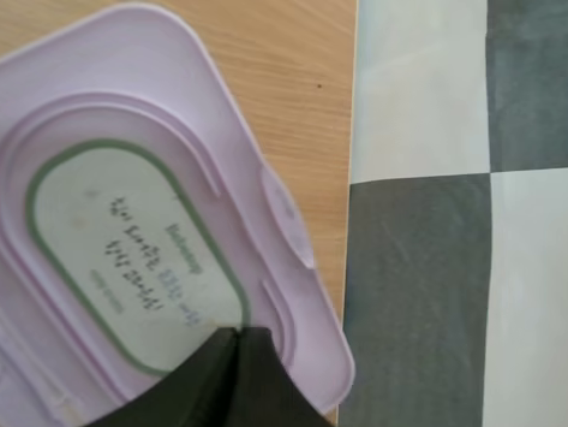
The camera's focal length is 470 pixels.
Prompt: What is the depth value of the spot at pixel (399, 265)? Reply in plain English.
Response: Approximately 269 mm.

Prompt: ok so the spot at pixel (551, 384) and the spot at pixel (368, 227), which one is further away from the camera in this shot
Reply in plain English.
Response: The spot at pixel (368, 227) lies farther out.

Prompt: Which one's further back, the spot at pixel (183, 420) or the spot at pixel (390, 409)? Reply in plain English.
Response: It's the spot at pixel (390, 409).

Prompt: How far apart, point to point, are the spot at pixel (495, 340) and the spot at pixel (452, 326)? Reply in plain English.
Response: They're about 23 mm apart.

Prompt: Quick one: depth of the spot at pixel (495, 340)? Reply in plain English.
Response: Roughly 226 mm from the viewpoint.

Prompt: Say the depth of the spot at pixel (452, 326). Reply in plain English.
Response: I'd estimate 243 mm.

